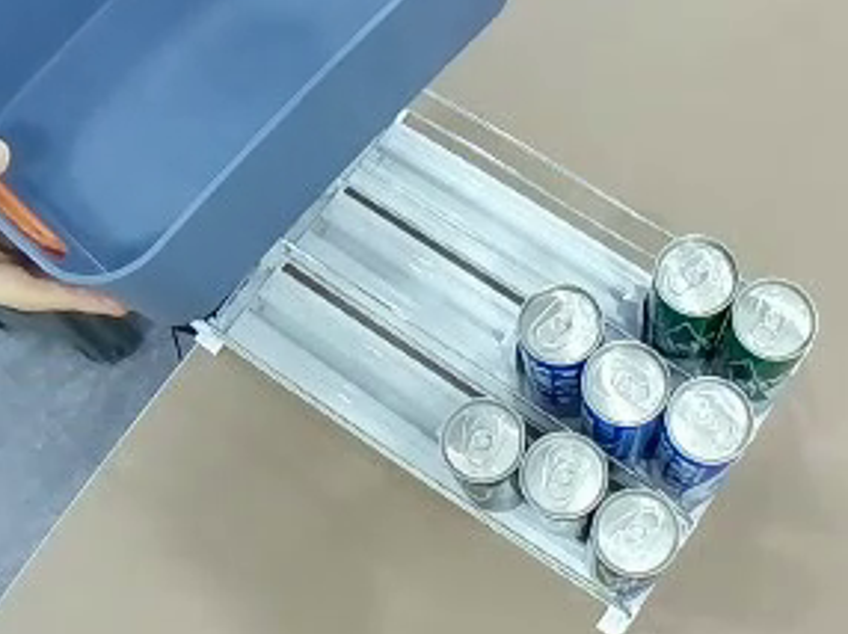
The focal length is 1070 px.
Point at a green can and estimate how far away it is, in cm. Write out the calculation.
Location: (772, 315)
Edge pixels: (731, 321), (805, 358)
Size in pixels = √((805 - 731)² + (358 - 321)²) = 83 px
Real size ≈ 4.9 cm
Distance = focal length × real size / size in pixels = 1070 × 4.9 / 83 = 63.2 cm
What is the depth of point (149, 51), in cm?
55.9
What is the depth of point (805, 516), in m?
0.724
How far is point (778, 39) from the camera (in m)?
0.824
